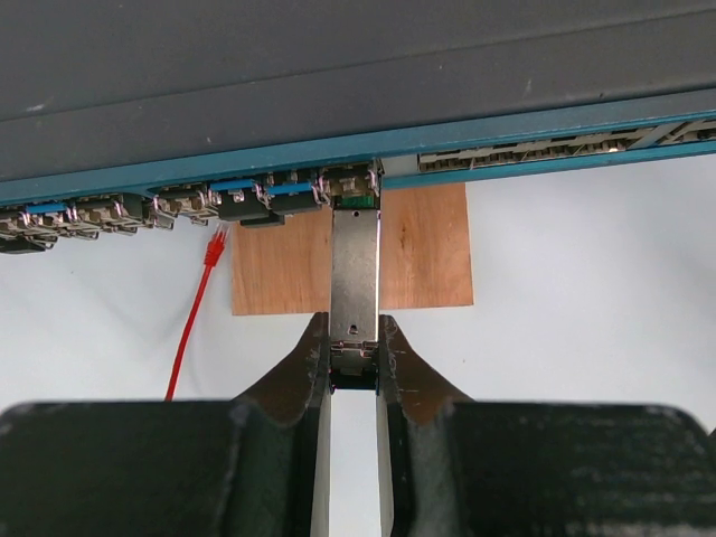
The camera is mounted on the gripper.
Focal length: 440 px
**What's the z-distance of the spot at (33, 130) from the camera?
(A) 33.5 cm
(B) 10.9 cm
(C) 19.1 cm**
B

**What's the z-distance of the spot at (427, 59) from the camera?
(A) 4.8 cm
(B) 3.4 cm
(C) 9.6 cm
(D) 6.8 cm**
C

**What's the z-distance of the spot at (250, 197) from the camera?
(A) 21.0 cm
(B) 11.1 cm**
B

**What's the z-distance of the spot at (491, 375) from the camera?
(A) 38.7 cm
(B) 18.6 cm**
A

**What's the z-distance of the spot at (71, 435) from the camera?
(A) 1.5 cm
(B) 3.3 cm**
B

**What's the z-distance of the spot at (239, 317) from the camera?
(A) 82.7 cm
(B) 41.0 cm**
B

